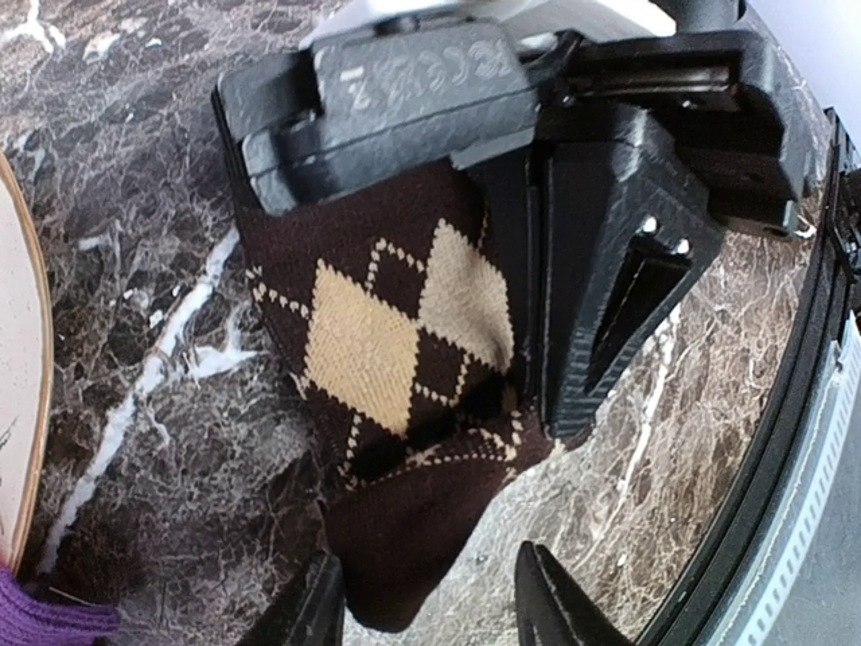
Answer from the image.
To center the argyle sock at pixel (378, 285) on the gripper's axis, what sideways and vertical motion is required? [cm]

Left 1.4 cm, then up 4.1 cm.

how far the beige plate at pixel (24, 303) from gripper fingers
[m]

0.118 m.

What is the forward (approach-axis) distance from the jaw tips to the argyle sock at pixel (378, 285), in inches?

2.5 in.

